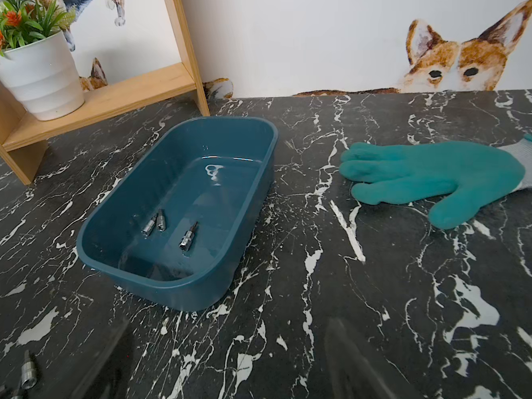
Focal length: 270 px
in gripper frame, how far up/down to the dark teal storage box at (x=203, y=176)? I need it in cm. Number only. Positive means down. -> 9.0
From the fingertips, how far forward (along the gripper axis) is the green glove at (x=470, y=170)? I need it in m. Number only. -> 0.200
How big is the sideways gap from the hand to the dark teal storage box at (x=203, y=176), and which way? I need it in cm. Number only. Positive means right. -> -4.4
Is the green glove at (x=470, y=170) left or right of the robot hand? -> right
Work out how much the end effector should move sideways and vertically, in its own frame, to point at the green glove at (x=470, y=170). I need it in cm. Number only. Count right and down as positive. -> [25.6, 3.4]
